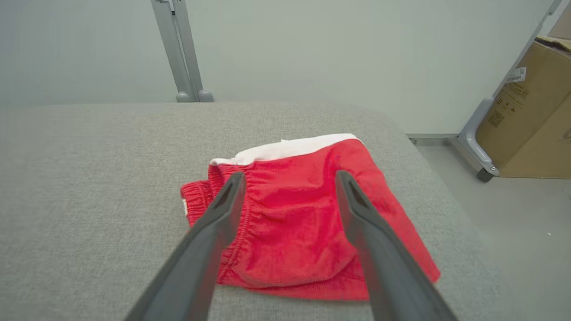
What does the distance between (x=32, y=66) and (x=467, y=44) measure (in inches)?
43.78

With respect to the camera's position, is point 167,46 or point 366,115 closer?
point 366,115

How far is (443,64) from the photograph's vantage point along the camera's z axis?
0.61m

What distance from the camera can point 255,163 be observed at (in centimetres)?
21.2

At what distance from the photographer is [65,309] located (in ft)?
0.48

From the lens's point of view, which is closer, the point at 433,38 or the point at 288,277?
the point at 288,277

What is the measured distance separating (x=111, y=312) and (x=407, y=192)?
28.7 centimetres

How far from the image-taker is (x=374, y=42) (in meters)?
0.57

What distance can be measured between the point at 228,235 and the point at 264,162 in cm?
13.9

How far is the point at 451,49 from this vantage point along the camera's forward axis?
1.916ft

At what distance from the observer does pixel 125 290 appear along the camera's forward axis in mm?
158

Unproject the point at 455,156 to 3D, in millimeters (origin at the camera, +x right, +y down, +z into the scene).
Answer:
(627, -14, 837)

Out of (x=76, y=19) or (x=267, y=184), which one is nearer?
(x=267, y=184)

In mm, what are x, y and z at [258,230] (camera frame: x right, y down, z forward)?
(-19, 48, 157)

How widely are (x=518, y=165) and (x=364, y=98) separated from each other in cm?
54.0

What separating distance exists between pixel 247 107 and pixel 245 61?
11.64 inches

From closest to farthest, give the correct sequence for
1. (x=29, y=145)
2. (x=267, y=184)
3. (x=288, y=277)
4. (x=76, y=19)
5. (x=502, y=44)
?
(x=288, y=277) → (x=267, y=184) → (x=29, y=145) → (x=76, y=19) → (x=502, y=44)

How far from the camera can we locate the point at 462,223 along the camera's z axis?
0.23 meters

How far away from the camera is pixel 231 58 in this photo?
1.910 feet

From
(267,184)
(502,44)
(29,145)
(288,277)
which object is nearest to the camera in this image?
(288,277)

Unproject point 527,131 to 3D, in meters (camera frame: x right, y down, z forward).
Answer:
(0.667, -0.079, 0.605)

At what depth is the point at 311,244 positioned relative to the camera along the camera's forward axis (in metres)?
0.16

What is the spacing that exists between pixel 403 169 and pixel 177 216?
0.861ft
